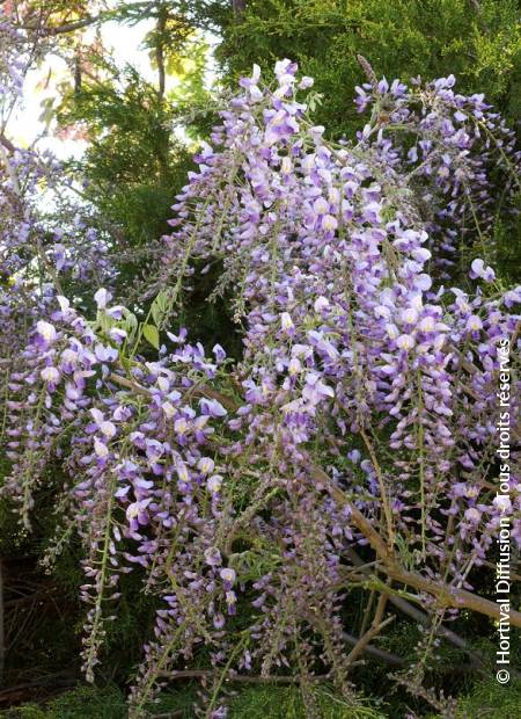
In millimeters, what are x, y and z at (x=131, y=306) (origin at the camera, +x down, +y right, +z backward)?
(-170, -418, -3211)

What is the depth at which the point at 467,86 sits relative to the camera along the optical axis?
315 cm

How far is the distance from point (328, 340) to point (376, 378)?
0.16 meters

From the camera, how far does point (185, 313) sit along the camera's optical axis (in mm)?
3268

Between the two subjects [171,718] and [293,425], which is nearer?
[293,425]

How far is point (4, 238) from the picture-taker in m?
2.37

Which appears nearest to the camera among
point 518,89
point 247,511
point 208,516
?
point 247,511

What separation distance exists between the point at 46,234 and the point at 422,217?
1.12m

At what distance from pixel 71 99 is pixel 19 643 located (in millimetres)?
2045

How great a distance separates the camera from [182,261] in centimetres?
200

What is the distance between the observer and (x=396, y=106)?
248cm

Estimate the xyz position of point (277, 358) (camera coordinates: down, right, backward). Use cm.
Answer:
(0, 3, -176)

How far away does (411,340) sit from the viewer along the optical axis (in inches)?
67.9

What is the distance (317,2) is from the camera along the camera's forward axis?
3123 millimetres

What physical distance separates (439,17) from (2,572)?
7.36 feet

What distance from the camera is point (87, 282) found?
2.89 m

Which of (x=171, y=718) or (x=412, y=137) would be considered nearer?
(x=171, y=718)

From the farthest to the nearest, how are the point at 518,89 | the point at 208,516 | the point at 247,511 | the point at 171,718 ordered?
1. the point at 518,89
2. the point at 171,718
3. the point at 208,516
4. the point at 247,511

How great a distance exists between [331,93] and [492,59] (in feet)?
1.84

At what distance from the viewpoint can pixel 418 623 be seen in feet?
8.82

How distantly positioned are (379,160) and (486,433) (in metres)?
0.73

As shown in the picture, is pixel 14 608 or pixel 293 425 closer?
pixel 293 425

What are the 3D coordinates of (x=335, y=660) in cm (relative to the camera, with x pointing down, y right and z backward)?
(60, 15, -197)
